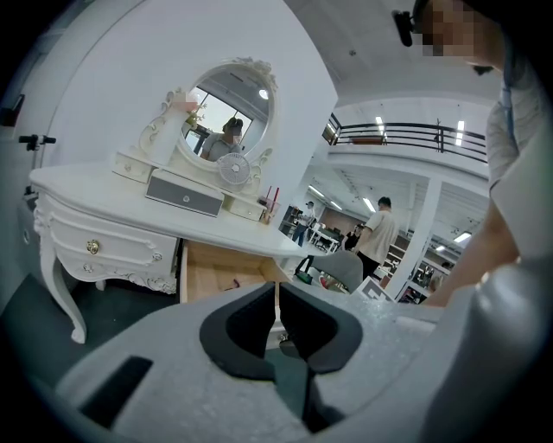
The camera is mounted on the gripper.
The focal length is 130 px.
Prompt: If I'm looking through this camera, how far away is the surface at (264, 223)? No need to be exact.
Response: Looks like 0.73 metres.

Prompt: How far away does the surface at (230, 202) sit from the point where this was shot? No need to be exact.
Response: 0.61 metres.

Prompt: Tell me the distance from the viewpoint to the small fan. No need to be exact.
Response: Roughly 0.57 metres from the viewpoint.

